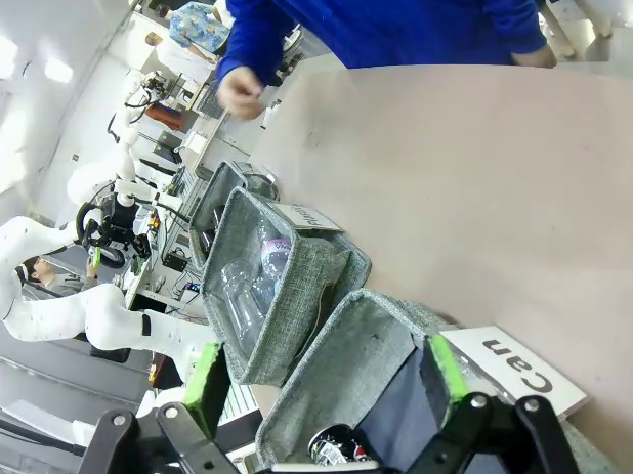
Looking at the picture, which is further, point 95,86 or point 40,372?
point 95,86

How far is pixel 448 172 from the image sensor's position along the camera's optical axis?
41.6 centimetres

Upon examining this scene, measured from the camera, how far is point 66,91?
3.635m

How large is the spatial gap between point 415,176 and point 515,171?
0.479ft

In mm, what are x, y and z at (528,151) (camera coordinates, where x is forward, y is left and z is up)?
(331, -218, 90)

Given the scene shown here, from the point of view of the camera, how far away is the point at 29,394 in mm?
2608

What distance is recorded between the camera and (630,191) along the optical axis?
0.227 m

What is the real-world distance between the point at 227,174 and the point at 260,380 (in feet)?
2.116

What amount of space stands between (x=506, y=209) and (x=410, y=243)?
0.125m

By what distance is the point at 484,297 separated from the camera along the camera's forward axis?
31.7 cm

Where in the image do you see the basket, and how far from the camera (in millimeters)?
(337,368), 372 millimeters

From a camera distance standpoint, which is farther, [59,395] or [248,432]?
[59,395]

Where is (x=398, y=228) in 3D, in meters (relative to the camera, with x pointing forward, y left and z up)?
(0.449, -0.102, 0.010)

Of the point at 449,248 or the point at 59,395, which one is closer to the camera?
the point at 449,248

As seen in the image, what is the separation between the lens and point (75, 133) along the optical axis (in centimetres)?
433.0

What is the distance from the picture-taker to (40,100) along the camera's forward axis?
3.026 meters

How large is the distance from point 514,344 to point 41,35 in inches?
154.24

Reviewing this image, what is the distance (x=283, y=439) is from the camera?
1.193 feet
